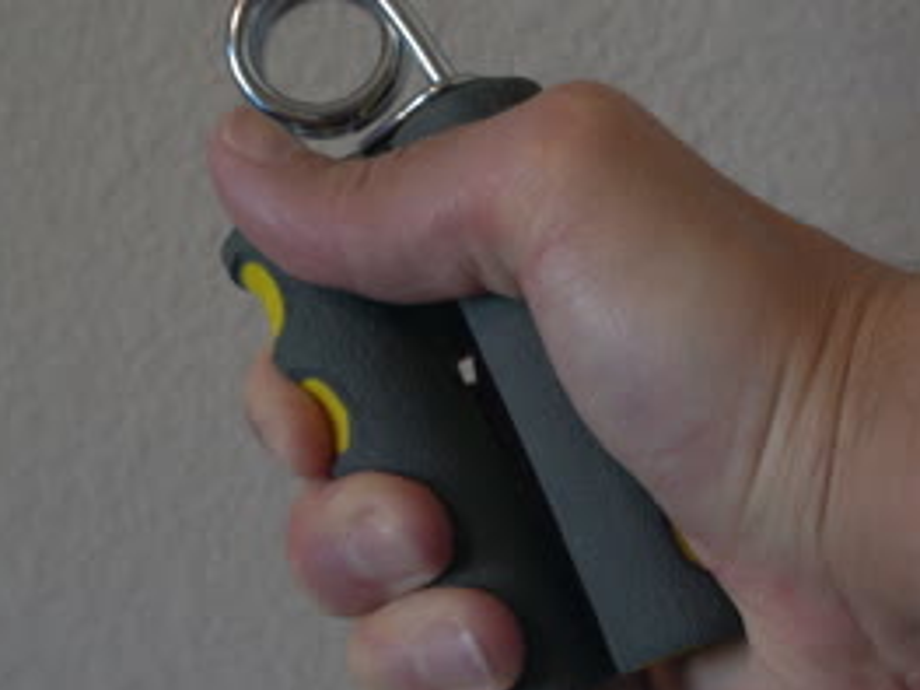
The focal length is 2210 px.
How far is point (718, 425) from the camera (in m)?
0.423
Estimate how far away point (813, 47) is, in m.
0.472
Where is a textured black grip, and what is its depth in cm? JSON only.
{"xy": [505, 464], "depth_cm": 42.7}
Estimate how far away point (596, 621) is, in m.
0.427
